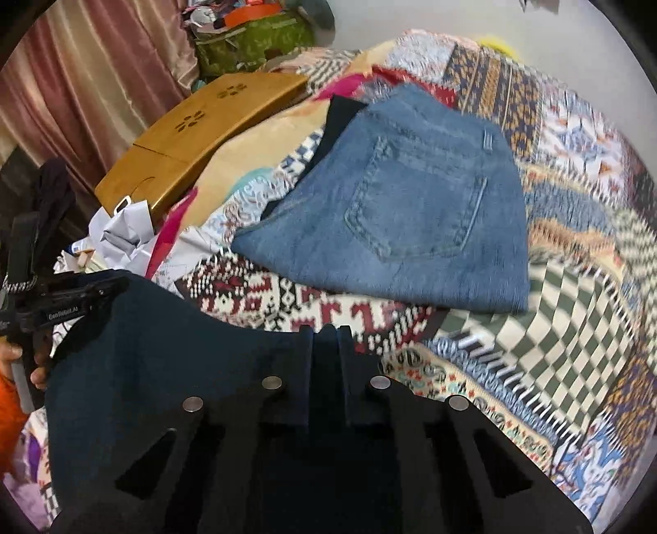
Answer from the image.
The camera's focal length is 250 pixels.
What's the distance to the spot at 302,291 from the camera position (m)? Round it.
0.21
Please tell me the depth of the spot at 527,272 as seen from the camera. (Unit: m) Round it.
0.12
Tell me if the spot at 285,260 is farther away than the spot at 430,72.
no
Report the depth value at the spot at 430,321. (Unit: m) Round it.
0.15
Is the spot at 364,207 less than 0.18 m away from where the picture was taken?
no
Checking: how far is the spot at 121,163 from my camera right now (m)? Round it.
0.44
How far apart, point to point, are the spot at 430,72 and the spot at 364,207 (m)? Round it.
0.34
